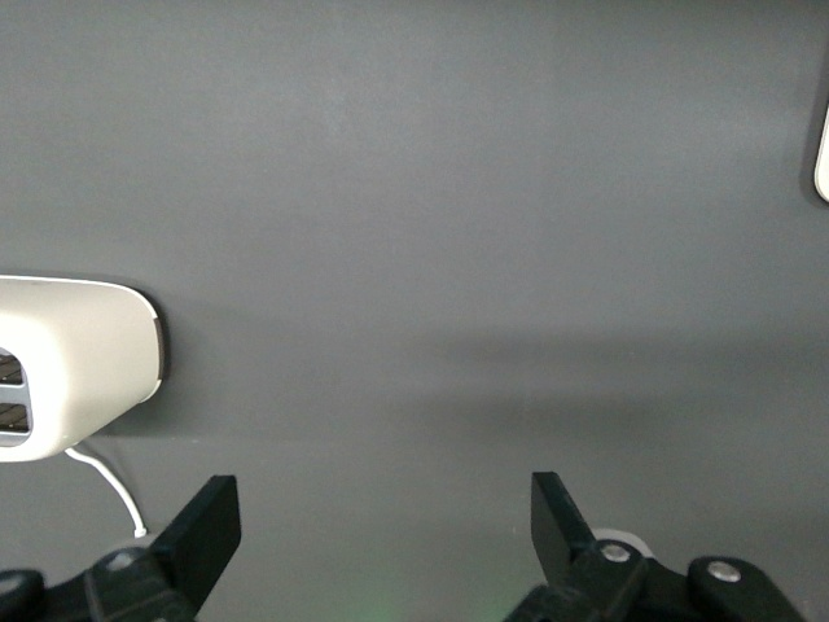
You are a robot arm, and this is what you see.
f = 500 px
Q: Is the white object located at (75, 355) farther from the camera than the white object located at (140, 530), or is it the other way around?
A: the white object located at (140, 530)
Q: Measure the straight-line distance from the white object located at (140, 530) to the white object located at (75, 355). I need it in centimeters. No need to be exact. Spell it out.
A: thirty centimetres
